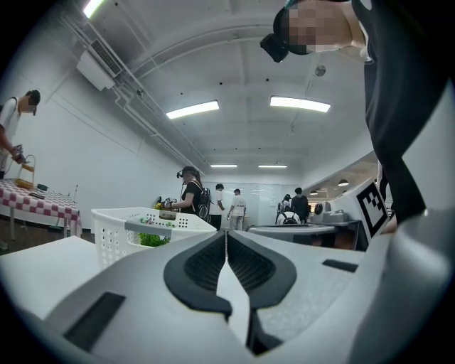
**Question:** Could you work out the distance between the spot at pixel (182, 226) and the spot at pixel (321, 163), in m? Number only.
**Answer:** 4.80

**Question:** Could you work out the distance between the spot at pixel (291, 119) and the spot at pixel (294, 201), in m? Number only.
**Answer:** 2.44

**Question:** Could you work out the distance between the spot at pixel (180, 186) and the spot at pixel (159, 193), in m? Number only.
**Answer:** 1.25

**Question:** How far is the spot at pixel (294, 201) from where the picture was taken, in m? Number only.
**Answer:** 2.66

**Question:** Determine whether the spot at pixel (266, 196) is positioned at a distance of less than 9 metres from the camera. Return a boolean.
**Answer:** True

